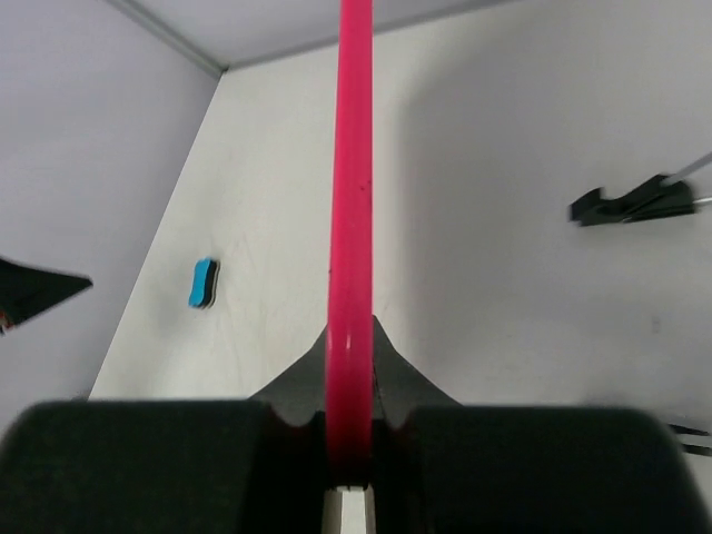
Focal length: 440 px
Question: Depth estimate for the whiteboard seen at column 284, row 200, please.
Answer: 0.582 metres.

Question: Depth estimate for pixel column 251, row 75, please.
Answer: 0.772 metres.

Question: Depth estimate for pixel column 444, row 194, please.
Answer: 0.414 metres.

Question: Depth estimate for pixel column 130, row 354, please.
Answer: 0.743 metres.

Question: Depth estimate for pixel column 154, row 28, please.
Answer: 0.796 metres.

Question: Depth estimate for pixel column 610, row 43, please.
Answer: 0.353 metres.

